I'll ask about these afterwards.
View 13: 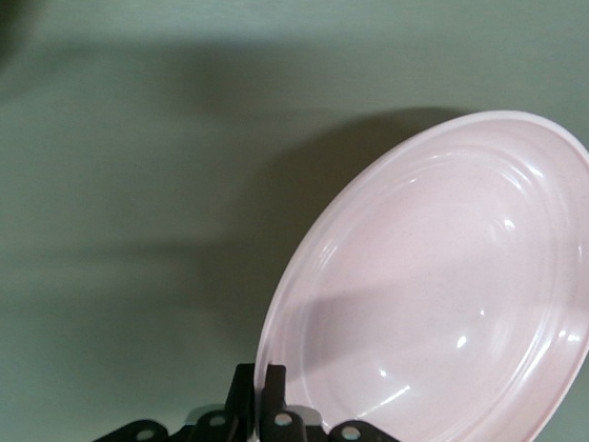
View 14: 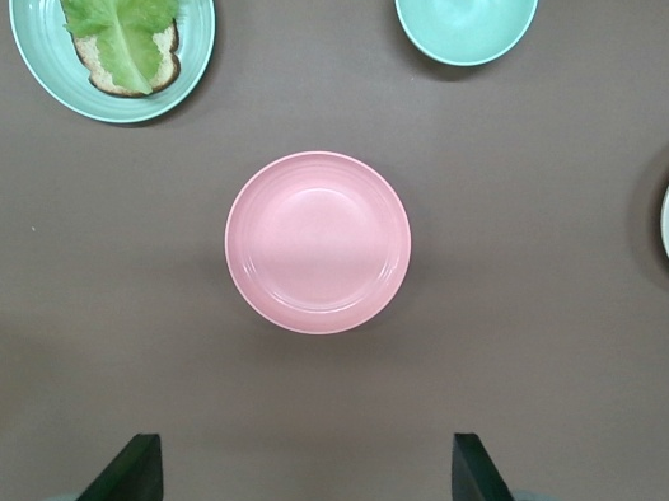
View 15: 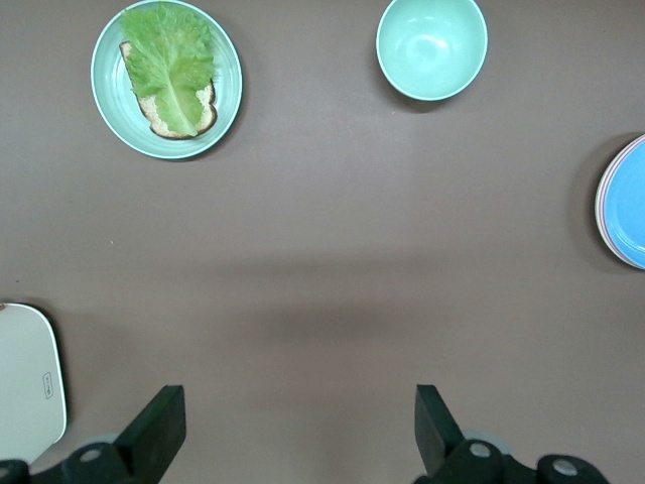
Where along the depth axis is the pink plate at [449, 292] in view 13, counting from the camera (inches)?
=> Looks like 8.3 inches.
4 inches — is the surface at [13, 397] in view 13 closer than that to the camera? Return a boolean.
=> False
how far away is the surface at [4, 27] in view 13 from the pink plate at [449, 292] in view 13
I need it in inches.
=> ~9.3 inches
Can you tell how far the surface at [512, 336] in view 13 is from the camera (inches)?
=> Its depth is about 8.8 inches.
